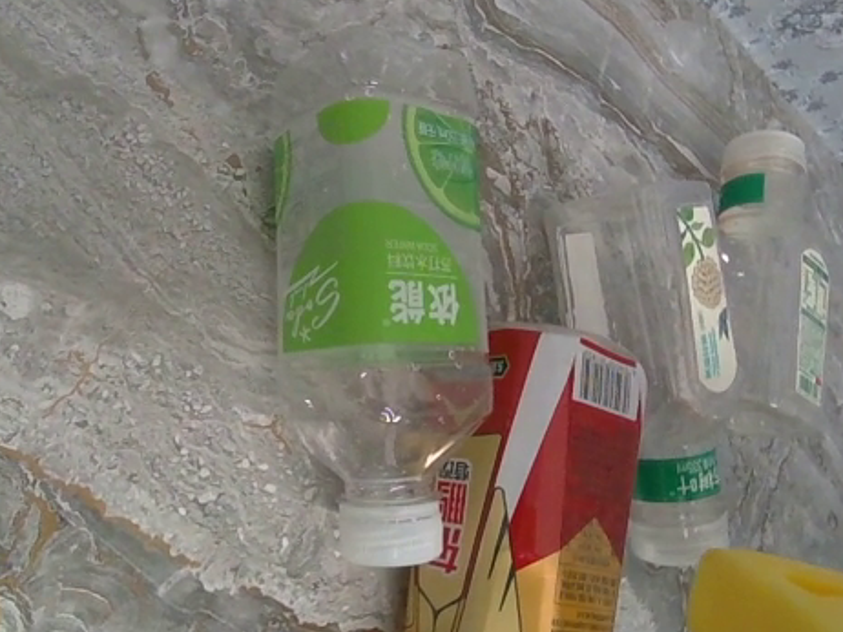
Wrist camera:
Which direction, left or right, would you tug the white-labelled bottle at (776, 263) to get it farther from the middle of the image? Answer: right
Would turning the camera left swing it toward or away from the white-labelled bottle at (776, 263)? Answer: away from
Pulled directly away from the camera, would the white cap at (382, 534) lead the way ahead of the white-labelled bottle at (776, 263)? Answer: no
